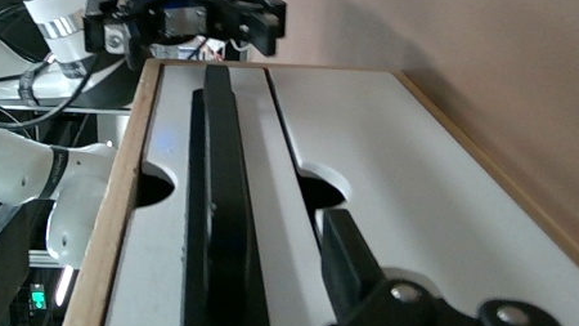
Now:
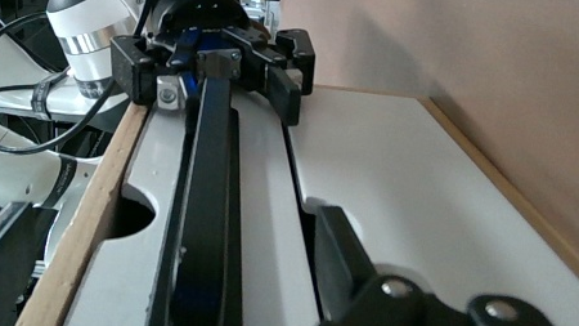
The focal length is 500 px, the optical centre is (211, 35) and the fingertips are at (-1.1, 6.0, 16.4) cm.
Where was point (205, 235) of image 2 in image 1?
[229, 192]
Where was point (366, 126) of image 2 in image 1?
[347, 100]
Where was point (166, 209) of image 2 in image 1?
[184, 180]
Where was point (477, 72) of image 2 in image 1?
[446, 45]
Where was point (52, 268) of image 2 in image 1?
[96, 234]
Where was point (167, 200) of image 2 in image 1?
[184, 172]
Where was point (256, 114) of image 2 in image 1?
[250, 94]
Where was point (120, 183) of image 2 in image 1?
[140, 161]
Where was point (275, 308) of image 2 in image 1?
[286, 254]
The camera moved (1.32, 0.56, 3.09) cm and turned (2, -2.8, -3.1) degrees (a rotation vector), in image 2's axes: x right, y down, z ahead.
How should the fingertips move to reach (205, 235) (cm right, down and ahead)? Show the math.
In image 1: (229, 192)
Lens distortion: small
Corrected for the turn = (229, 192) rotated by (-2, 2.8, 3.1) degrees = (245, 213)
Disparity in x = 245 - 205 = 40 px
Pixels from centre = 245 - 211 = 34 px
Depth = (focal length * move right - pixels from centre * move ahead) / disparity = (500 * 1.32 - 34 * 3.09) / 40 = (660 - 105.06) / 40 = 554.94 / 40 = 13.9 cm
Right of the camera = (x - centre x) * depth / focal length = (205 - 211) * 13.9 / 500 = -0.2 cm
Down from the camera = (y - centre y) * depth / focal length = (235 - 35) * 13.9 / 500 = 5.6 cm
Offset = (right, down, depth) - fingertips = (-0.2, 5.6, 13.9) - (-1.1, 6.0, 16.4) = (0.9, -0.4, -2.5) cm
Is that point where the fingertips would close? yes
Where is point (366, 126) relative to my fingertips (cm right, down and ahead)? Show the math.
In image 1: (347, 100)
Lens distortion: small
Corrected for the turn = (347, 100) rotated by (-2, 2.8, 3.1) degrees = (370, 127)
Disparity in x = 370 - 366 = 4 px, too small to triangulate
Depth ≈ 29.3 cm
Right of the camera = (x - centre x) * depth / focal length = (366 - 211) * 29.3 / 500 = 9.1 cm
Down from the camera = (y - centre y) * depth / focal length = (126 - 35) * 29.3 / 500 = 5.3 cm
Offset = (right, down, depth) - fingertips = (9.1, 5.3, 29.3) - (-1.1, 6.0, 16.4) = (10.2, -0.7, 12.9) cm
Is that point where the fingertips would close? no
